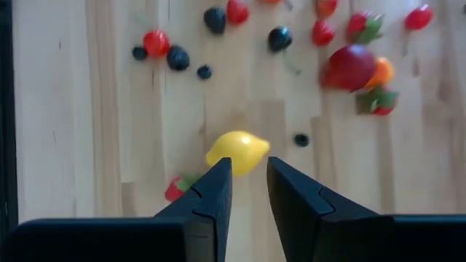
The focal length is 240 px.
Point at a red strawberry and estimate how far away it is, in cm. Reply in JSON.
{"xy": [240, 14], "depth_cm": 24.6}
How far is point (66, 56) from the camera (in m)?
0.24
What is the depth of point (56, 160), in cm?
23.5
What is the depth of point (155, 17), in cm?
25.0
